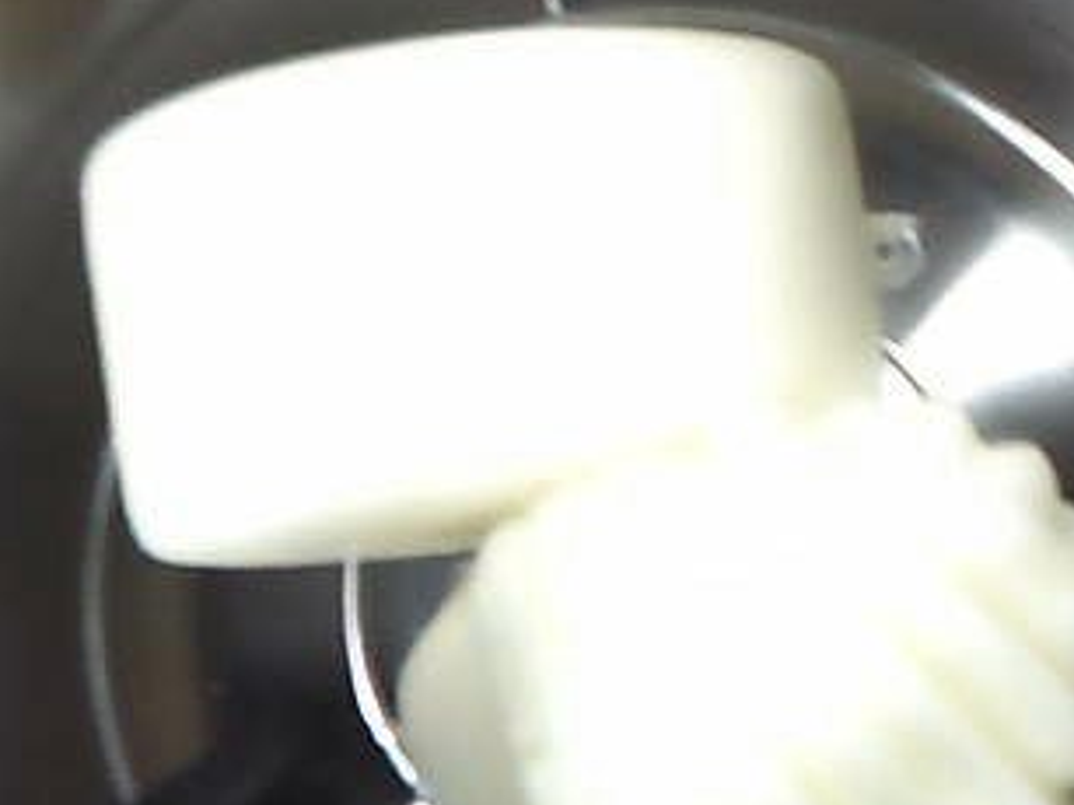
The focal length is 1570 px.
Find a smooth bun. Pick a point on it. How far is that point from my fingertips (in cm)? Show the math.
Where the fingertips would meet: at (733, 741), depth ≈ 12.3 cm
Smooth bun: at (463, 281), depth ≈ 10.5 cm
Ahead = object depth - fingertip depth = 10.5 - 12.3 = -1.8 cm
Right of the fingertips ≈ -1.8 cm
Down from the fingertips ≈ -3.5 cm
Straight-line distance = sqrt(ahead^2 + right^2 + down^2) = sqrt((-1.8)^2 + (-1.8)^2 + (-3.5)^2) = 4.3 cm
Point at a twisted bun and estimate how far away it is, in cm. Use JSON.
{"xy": [778, 719], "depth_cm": 9.7}
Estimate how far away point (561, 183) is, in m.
0.11
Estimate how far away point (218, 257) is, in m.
0.11
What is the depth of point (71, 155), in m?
0.13
